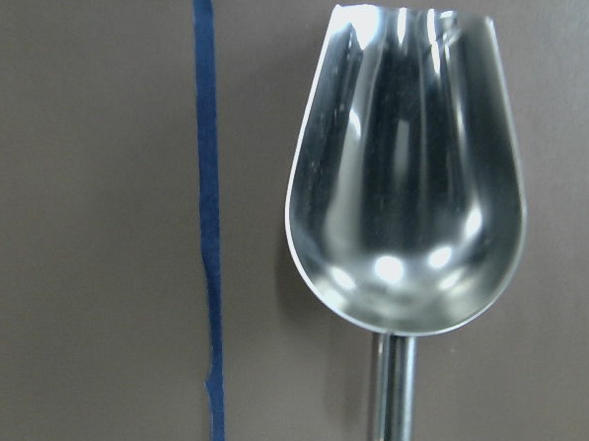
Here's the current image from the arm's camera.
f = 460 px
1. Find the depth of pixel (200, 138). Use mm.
254 mm
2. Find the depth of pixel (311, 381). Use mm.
260 mm
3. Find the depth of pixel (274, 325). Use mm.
259 mm
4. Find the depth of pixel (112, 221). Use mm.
257 mm
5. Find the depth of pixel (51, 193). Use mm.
256 mm
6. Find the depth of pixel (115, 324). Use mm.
260 mm
